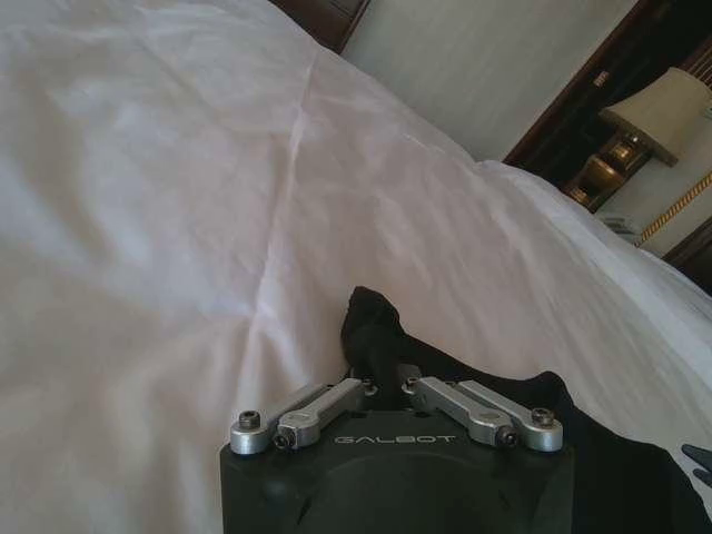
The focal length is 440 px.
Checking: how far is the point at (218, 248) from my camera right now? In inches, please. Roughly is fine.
10 in
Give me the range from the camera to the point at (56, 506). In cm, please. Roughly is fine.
12 cm
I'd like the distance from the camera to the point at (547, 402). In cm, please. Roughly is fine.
35 cm
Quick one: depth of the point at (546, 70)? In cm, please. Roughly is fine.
314 cm
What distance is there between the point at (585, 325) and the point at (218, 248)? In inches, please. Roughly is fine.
20 in
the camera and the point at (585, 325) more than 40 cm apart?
yep
